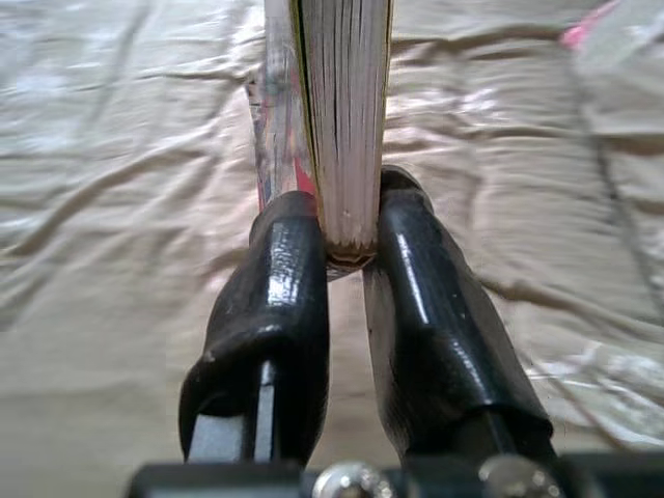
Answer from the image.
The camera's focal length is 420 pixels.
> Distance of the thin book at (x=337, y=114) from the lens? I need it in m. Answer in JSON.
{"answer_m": 0.066}
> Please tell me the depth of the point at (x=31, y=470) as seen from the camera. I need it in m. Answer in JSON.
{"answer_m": 0.306}
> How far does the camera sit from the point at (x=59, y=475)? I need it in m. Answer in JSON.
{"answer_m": 0.304}
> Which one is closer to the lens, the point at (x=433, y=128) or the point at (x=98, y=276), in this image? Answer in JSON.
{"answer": "point at (x=98, y=276)"}
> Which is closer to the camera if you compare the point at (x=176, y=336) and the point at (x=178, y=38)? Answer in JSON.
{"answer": "point at (x=176, y=336)"}
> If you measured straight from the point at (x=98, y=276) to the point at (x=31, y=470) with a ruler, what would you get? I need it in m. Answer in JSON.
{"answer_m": 0.157}
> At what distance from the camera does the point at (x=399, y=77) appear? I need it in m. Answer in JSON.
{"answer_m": 0.519}
